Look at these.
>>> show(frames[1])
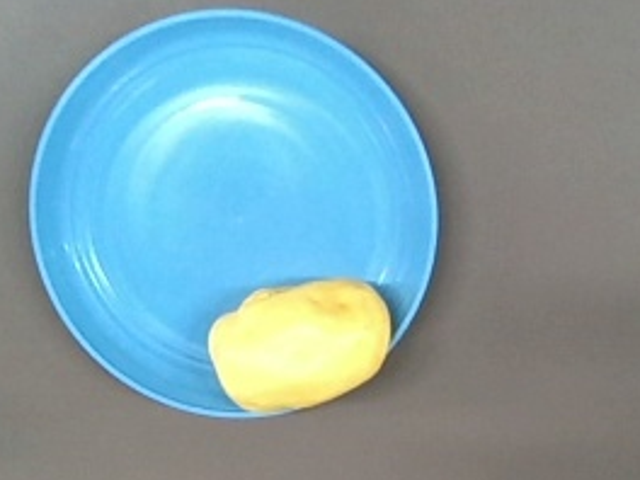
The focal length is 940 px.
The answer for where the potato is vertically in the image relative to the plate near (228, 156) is down.
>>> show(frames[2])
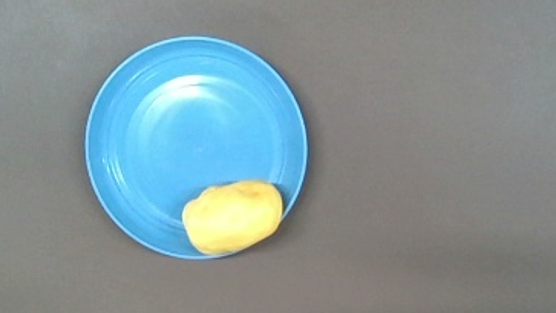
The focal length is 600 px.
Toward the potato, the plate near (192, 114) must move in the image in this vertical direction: down.
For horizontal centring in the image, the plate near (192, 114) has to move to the right.
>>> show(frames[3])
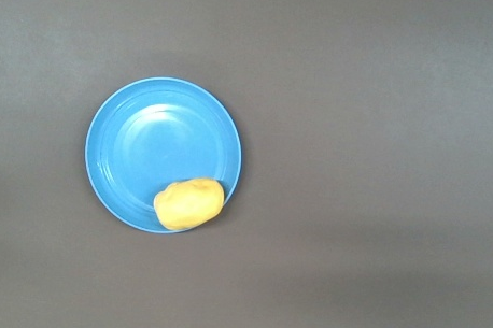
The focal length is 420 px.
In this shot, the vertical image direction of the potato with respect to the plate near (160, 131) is down.
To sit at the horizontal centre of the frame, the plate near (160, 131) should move right.
